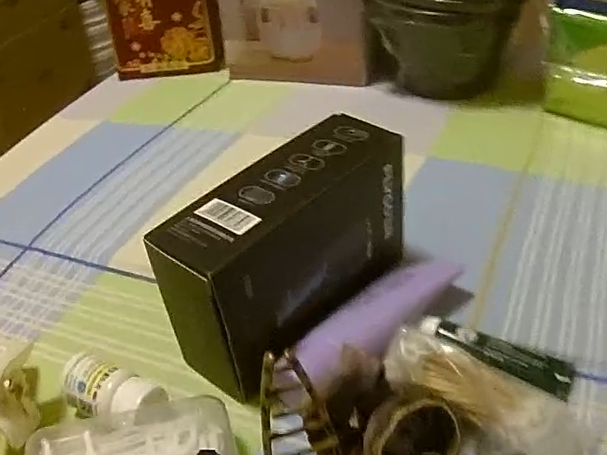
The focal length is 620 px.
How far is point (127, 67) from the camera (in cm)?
57.0
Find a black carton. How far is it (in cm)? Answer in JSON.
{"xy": [250, 266], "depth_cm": 24.0}
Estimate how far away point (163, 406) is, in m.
0.240
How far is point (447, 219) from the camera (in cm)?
36.7
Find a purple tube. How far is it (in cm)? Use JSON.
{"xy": [365, 325], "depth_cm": 27.6}
